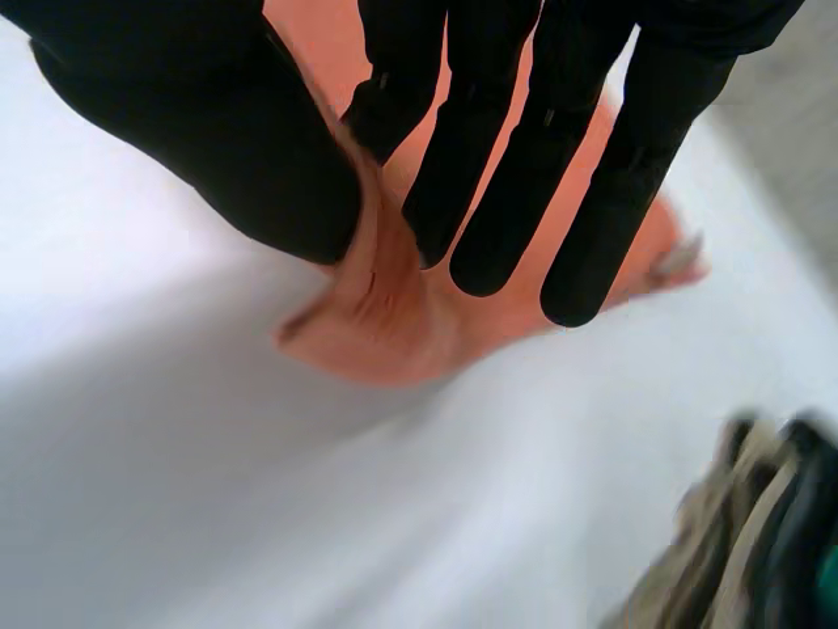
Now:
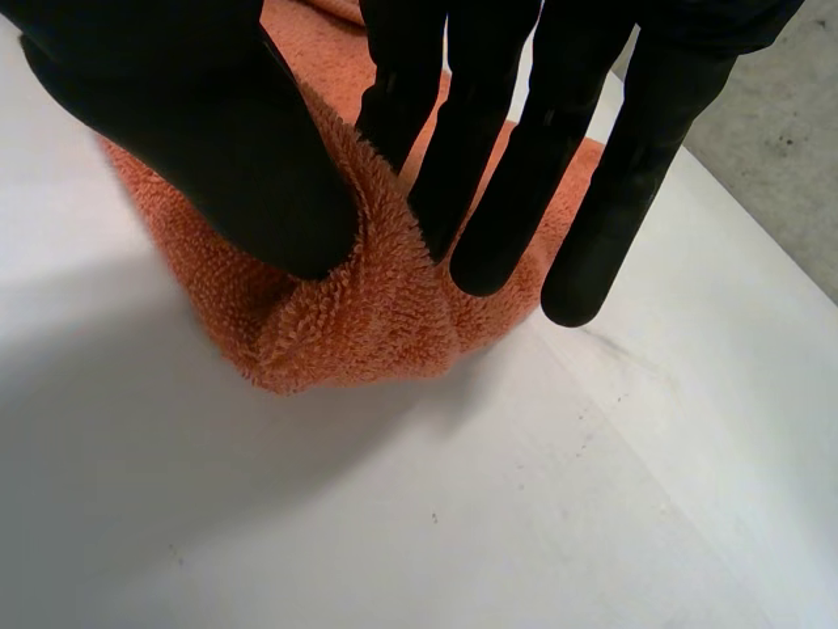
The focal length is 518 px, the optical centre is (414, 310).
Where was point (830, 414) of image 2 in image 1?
[694, 364]
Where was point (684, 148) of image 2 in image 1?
hidden
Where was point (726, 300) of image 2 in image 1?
hidden
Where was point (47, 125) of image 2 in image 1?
out of view
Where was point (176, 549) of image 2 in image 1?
out of view
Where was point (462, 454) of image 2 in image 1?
[108, 339]
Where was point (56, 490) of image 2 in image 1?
out of view
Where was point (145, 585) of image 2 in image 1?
out of view
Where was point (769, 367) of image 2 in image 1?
[630, 309]
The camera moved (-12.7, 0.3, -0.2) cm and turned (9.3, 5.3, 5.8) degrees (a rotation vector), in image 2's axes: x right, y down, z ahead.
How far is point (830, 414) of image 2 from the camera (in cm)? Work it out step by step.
In image 1: (694, 364)
Lens distortion: small
Corrected for the turn = (694, 364) rotated by (-9.3, -5.3, -5.8) degrees = (649, 421)
Parallax in x = 649 - 830 = -181 px
Pixels from centre = 649 - 414 = 235 px
Depth = (focal length × move right - pixels from centre × move ahead) / parallax = (518 × (-12.7) - 235 × (-0.2)) / (-181) = (-6578.6 - (-47)) / (-181) = -6531.6 / (-181) = 36.1 cm
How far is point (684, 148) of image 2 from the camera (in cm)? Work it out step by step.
In image 1: hidden, so can't triangulate
Estimated depth ≈ 63.0 cm
